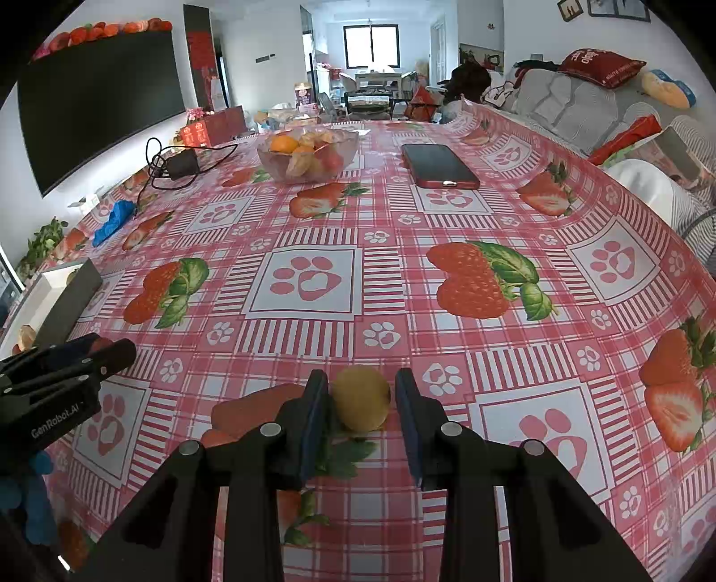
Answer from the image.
Q1. Would the red phone need a longer hook than the small yellow round fruit seen at (361, 392) to pull it in to the camera? Answer in JSON.
A1. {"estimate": "yes"}

Q2. If the gripper traveled in a straight line from the camera to each object, which trip would be longer, the small yellow round fruit seen at (361, 392) or the red phone? Answer in JSON.
A2. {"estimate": "the red phone"}

Q3. Scanning the photo bottom row first and moving up, which gets encountered later, the red phone or the small yellow round fruit seen at (361, 392)? Answer in JSON.
A3. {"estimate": "the red phone"}

Q4. If the picture loses rows of pixels from its bottom, does the red phone outlast the small yellow round fruit seen at (361, 392)? Answer in JSON.
A4. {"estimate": "yes"}

